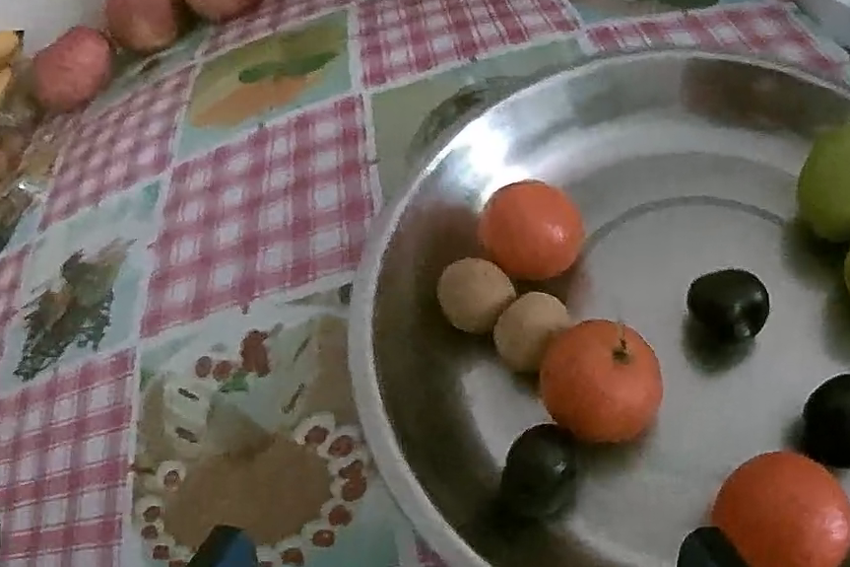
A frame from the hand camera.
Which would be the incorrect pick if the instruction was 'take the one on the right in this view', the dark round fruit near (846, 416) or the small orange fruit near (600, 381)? The small orange fruit
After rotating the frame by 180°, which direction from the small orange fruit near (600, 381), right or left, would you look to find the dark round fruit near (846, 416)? Left
